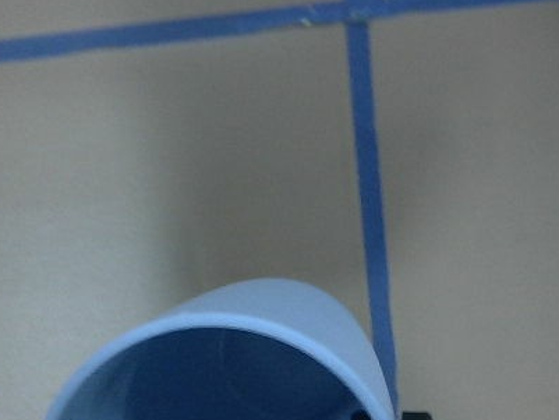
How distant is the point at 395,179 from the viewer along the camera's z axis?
0.917 feet

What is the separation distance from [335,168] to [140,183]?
83mm

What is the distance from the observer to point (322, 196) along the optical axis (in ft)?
0.926

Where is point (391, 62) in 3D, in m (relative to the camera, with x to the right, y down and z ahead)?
(0.047, -0.062, 0.272)

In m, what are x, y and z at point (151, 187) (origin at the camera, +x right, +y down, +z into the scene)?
(-0.054, -0.009, 0.285)

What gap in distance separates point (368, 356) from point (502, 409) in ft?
0.424

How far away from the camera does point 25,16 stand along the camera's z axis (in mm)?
275

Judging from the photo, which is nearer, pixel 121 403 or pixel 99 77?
pixel 121 403

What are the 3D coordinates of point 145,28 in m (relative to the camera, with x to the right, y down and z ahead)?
(-0.054, -0.074, 0.274)

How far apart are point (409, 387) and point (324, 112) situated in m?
0.130

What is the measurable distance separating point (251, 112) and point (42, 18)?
9.1cm

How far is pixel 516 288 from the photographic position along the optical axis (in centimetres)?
28.6

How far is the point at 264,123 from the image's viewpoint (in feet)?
0.913

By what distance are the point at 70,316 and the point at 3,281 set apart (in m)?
0.032

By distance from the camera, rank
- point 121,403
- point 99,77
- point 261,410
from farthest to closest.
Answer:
point 99,77
point 261,410
point 121,403

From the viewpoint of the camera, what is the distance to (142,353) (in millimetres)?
211

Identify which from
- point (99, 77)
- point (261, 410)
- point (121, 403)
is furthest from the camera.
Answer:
point (99, 77)

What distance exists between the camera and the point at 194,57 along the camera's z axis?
0.275 meters

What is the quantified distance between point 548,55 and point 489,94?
0.097 ft

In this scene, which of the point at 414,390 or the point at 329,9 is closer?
the point at 329,9

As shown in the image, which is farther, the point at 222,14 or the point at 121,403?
the point at 222,14

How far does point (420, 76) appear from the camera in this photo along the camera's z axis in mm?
272

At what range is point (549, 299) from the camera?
286mm
